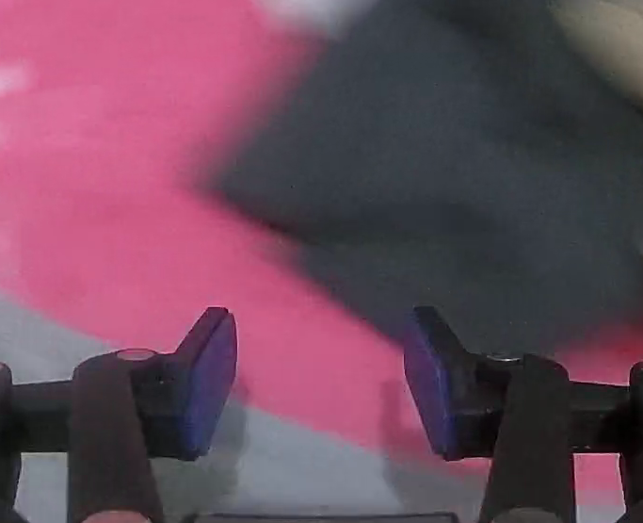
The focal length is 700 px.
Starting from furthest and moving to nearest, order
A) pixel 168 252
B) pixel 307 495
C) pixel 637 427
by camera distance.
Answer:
pixel 168 252, pixel 307 495, pixel 637 427

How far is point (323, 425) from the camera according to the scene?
0.736 feet

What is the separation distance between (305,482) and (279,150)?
122 mm

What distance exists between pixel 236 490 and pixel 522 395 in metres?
0.133

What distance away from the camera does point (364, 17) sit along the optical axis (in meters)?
0.286

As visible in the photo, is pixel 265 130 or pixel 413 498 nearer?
pixel 413 498

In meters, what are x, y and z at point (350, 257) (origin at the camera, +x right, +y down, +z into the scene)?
(0.010, -0.001, 0.245)

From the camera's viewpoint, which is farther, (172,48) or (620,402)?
(172,48)

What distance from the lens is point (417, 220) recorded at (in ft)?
0.793

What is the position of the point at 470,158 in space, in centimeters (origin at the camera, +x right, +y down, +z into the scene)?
(5.3, -3.6, 24.5)

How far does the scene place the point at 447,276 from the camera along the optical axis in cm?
24.0

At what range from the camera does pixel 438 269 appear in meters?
0.241

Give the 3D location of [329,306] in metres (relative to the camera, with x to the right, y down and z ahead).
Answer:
(0.003, 0.016, 0.243)

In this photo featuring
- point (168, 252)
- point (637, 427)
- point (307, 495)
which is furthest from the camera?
point (168, 252)

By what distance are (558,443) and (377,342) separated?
163mm

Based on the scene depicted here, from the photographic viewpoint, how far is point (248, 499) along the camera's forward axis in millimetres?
197

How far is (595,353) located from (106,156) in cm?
19.6

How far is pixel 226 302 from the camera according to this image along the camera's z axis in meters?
0.242

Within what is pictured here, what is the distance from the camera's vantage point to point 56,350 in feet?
0.724

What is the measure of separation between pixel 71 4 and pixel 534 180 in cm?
22.3

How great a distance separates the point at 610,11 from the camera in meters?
0.227

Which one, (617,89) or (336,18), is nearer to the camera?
(617,89)

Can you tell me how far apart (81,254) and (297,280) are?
79 millimetres
